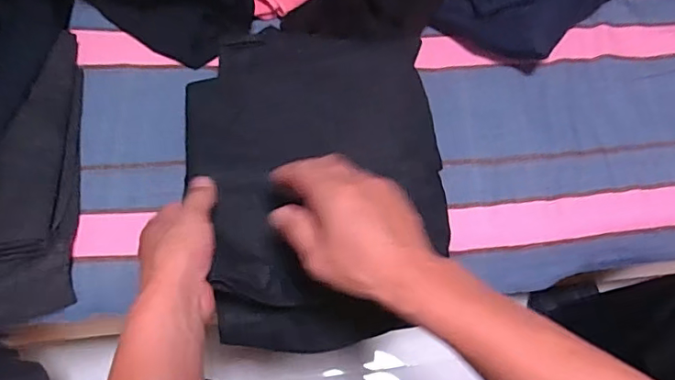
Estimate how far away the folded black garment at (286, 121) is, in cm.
55.0
